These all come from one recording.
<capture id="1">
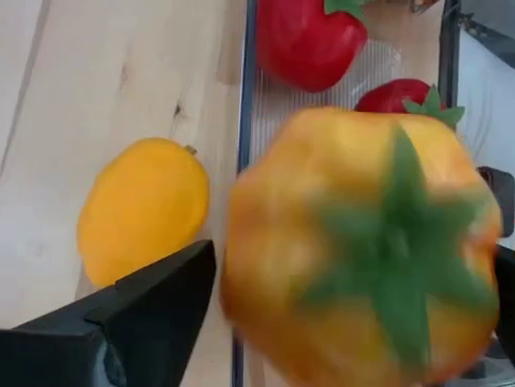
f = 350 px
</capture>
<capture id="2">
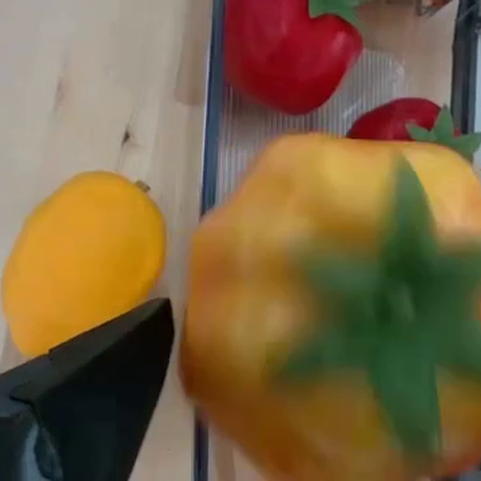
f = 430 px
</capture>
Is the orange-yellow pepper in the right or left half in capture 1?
right
